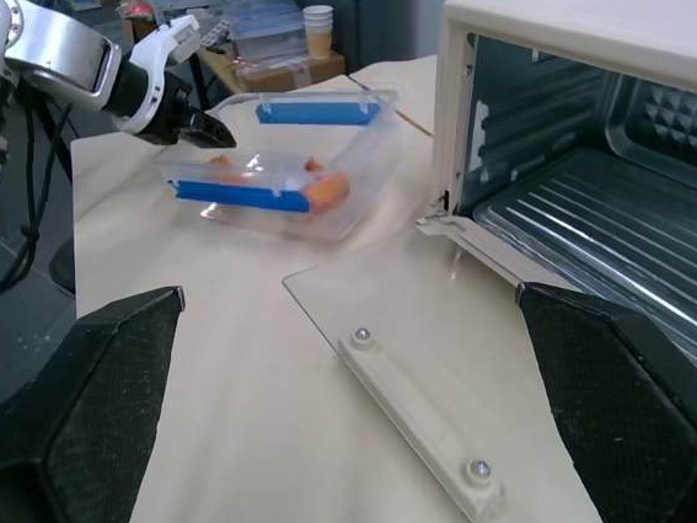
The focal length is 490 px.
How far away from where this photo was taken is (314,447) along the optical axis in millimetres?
276

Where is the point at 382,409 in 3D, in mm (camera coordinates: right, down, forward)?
(20, 85, 282)

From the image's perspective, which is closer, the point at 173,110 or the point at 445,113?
the point at 445,113

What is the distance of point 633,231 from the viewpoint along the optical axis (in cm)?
34.9

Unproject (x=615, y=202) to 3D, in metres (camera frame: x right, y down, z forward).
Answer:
(0.203, -0.045, 0.374)

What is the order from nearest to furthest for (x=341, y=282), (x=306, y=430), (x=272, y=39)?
1. (x=306, y=430)
2. (x=341, y=282)
3. (x=272, y=39)

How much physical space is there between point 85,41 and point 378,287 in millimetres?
289

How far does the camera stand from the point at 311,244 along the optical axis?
42.4cm

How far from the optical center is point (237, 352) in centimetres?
33.5

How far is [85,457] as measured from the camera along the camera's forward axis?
0.061m

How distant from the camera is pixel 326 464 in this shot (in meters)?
0.267

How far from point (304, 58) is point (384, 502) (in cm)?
103.6

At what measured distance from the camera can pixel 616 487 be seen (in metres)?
0.072

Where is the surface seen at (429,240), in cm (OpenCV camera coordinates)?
(6.9, -1.8, 41.8)

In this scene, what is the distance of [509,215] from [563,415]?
304mm

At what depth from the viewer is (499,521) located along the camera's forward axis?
0.239m

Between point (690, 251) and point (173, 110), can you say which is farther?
point (173, 110)

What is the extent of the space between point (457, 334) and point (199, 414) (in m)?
0.176

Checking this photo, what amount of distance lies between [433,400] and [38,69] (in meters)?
0.355

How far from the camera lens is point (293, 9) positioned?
111.7cm

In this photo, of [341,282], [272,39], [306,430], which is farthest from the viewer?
[272,39]

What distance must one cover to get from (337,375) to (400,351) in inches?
1.78

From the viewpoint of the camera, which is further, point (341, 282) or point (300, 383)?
point (341, 282)
